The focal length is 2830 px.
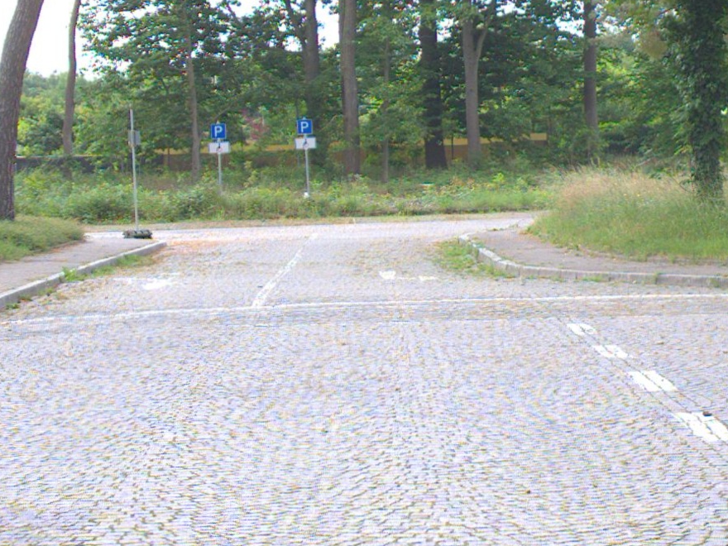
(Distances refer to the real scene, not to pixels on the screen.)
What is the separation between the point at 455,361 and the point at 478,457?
6405 millimetres

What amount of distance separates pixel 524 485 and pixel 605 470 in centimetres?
76

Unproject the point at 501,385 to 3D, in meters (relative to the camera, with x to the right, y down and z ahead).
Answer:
(0.88, 0.72, 18.22)

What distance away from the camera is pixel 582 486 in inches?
503

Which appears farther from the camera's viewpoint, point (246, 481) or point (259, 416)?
point (259, 416)

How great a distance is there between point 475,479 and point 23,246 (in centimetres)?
3314

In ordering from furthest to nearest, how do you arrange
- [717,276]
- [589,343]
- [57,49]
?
[57,49] → [717,276] → [589,343]

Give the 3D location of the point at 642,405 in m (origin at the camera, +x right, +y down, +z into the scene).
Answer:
(1.64, 0.77, 16.66)

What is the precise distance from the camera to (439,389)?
59.5ft

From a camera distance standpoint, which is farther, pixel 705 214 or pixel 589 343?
pixel 705 214

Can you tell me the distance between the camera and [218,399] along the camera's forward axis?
17757 millimetres

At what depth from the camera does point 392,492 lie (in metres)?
12.7

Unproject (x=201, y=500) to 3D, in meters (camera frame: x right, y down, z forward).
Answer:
(-0.71, 0.99, 12.49)

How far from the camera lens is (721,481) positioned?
12938 mm

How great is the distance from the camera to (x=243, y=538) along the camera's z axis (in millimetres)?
11226

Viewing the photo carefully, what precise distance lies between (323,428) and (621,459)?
238 cm

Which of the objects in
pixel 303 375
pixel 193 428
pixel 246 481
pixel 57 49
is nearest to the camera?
pixel 246 481

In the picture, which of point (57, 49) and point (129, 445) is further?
point (57, 49)

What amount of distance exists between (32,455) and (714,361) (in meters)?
6.33

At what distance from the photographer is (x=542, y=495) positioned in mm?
12405

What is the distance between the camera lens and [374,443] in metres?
14.8

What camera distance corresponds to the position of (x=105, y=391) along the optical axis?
1864cm

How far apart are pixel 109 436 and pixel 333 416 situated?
145 centimetres
